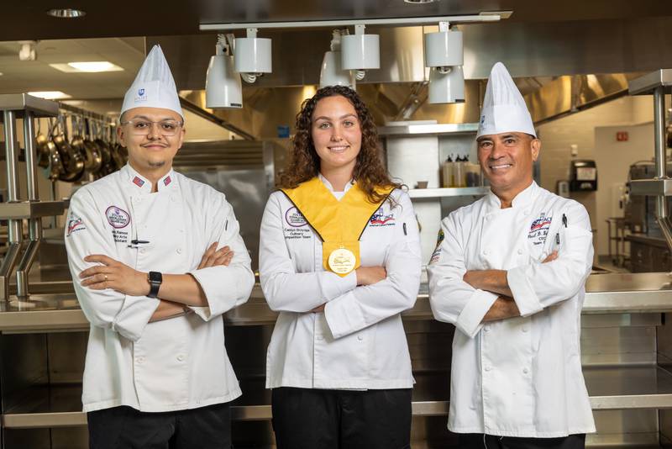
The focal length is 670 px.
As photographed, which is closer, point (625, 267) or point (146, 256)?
point (146, 256)

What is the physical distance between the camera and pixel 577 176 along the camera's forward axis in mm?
9688

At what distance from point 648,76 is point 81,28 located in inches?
85.5

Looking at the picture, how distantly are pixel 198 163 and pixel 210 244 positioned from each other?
4.63m

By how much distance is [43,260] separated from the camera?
588 cm

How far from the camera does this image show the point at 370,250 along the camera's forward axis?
1.95 metres

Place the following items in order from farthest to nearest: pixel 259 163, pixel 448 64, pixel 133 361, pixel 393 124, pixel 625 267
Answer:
pixel 625 267
pixel 259 163
pixel 393 124
pixel 448 64
pixel 133 361

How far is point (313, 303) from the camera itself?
6.08ft

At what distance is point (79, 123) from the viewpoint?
225 inches

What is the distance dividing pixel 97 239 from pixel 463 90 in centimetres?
138

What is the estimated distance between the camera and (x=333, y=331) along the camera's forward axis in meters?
1.83

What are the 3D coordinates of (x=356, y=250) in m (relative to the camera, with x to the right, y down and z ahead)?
(0.06, 0.07, 1.93)

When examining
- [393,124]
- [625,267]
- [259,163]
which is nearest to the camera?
[393,124]

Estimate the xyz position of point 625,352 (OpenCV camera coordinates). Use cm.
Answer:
(115, 51, 267)

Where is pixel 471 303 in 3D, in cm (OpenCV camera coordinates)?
(39, 23, 192)

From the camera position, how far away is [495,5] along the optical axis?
237 centimetres

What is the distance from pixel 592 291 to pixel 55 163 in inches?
176

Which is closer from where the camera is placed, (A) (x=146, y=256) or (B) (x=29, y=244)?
(A) (x=146, y=256)

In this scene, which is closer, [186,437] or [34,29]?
[186,437]

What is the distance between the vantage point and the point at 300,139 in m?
2.04

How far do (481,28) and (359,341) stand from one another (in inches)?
127

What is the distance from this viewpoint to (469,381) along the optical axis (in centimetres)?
198

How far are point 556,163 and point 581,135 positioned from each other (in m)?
0.56
